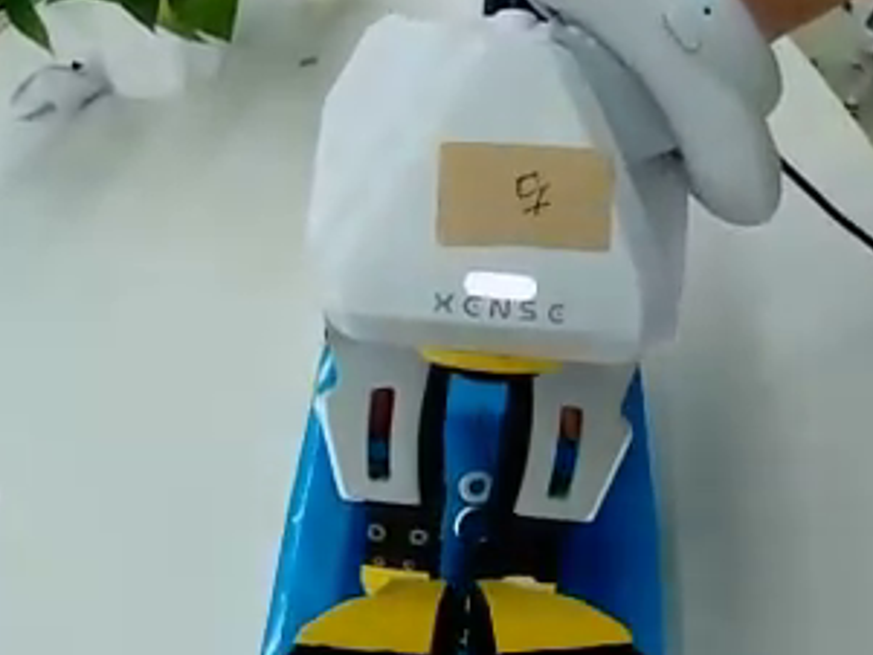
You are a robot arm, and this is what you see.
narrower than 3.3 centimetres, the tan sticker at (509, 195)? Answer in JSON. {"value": true}
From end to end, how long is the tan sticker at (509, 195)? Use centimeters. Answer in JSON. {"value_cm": 2.5}
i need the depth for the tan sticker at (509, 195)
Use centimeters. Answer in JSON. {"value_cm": 8.8}
